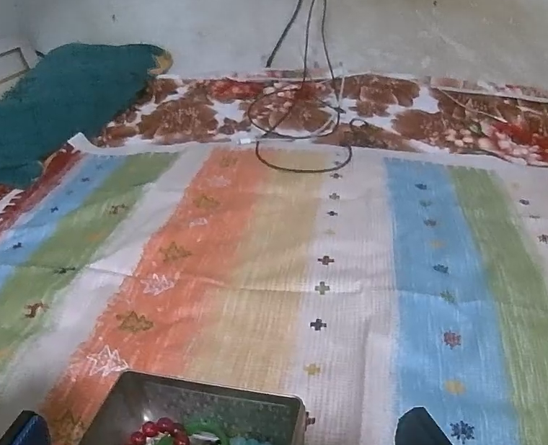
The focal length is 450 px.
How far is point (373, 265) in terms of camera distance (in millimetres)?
516

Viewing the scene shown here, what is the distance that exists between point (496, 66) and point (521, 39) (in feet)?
0.352

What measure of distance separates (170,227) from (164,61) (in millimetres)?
754

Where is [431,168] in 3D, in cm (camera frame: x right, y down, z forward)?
(28.3, -10.5, 76.4)

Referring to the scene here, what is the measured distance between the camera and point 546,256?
1.738 ft

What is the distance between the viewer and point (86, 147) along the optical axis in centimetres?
90.0

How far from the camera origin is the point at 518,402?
335 millimetres

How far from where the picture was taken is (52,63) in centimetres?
107.2

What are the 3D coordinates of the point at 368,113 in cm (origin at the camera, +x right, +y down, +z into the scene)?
(21.2, -24.7, 95.8)

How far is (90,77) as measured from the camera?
1.010 meters

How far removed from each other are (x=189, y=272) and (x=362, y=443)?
29.1 centimetres

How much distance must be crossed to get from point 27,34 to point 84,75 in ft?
1.450

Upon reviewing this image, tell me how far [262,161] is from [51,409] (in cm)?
55.5

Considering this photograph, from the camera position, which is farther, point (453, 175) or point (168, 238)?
point (453, 175)

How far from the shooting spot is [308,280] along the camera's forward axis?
0.498 meters

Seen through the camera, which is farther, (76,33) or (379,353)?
(76,33)

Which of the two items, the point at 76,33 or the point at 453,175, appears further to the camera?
the point at 76,33

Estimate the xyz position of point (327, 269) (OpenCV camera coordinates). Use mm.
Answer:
(62, 54, 512)

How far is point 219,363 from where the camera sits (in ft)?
1.293

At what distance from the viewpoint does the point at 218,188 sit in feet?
2.298

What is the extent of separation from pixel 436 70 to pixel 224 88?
1.777ft

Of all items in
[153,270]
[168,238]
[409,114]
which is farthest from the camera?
[409,114]

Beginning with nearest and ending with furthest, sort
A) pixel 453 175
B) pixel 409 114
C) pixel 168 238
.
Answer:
pixel 168 238, pixel 453 175, pixel 409 114
